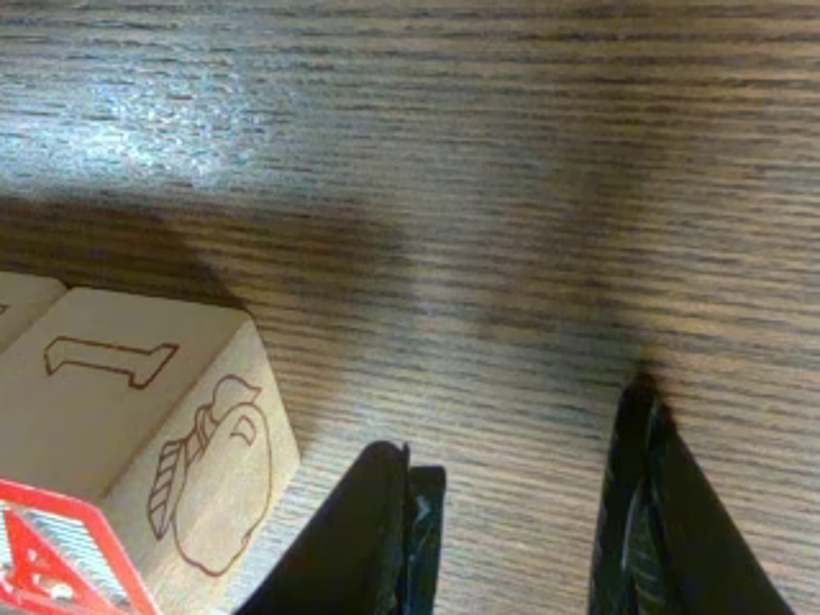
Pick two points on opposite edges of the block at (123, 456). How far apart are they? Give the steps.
Actual size ≈ 4.0 cm
Edge pixels: (16, 341), (231, 572)
Apparent size = √((231 - 16)² + (572 - 341)²) = 316 px
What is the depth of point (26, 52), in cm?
9.7
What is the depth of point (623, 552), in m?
0.08
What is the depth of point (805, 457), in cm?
9.1
